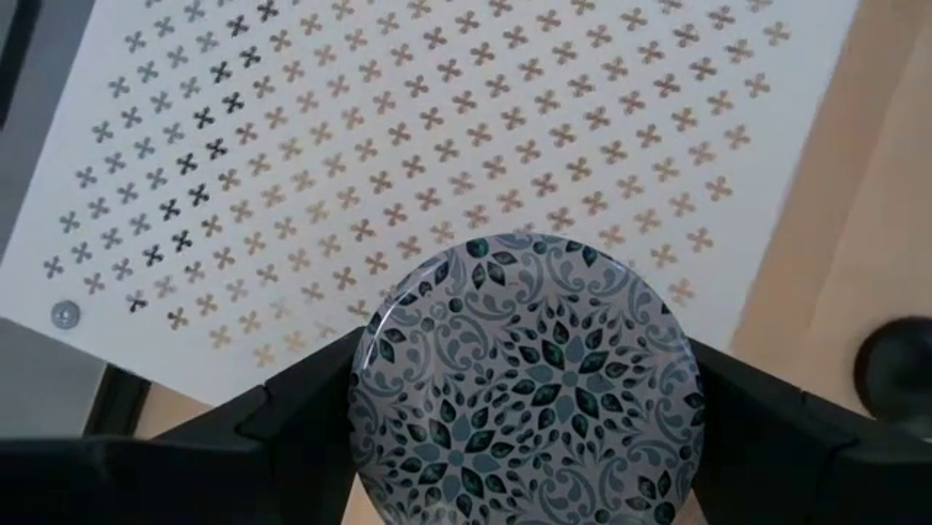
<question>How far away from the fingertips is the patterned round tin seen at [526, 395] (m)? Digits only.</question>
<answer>0.030</answer>
